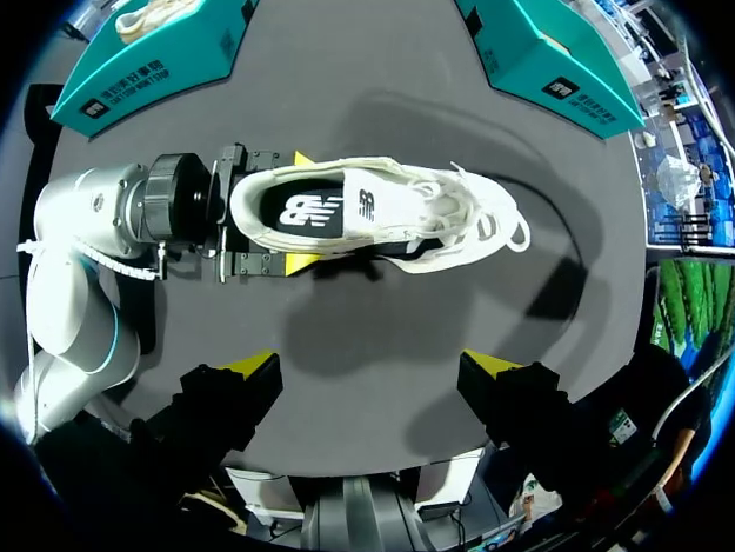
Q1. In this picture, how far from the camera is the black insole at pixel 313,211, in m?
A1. 0.229 metres.

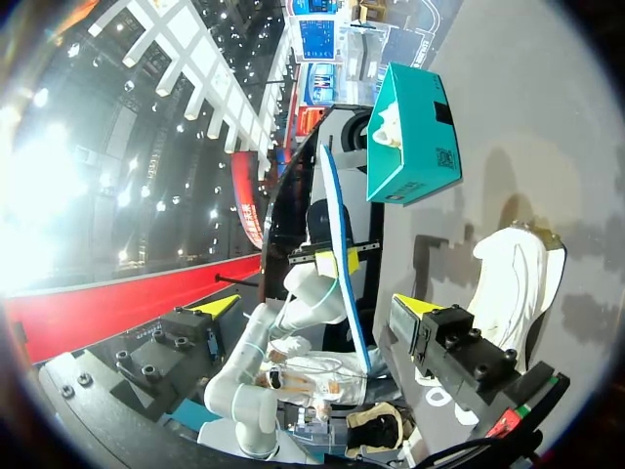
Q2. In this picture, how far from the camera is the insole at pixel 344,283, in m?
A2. 0.192 metres.

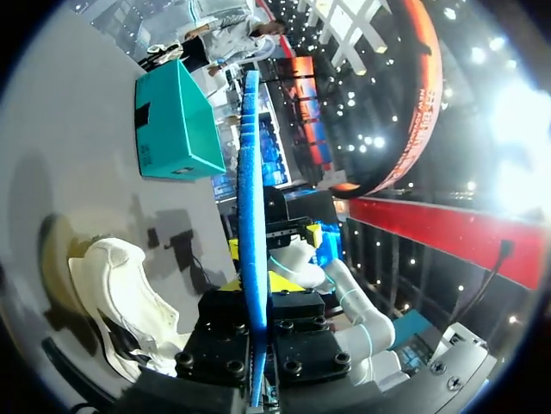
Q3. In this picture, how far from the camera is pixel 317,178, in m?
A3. 5.957 metres.

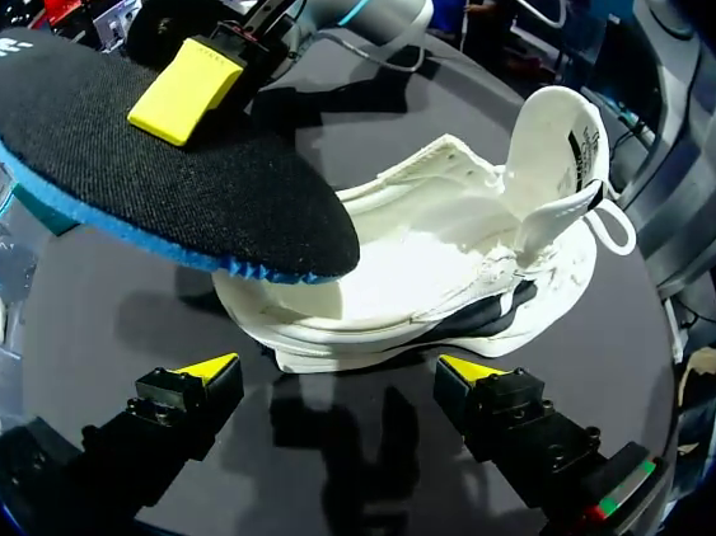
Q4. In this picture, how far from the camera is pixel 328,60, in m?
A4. 0.430 metres.

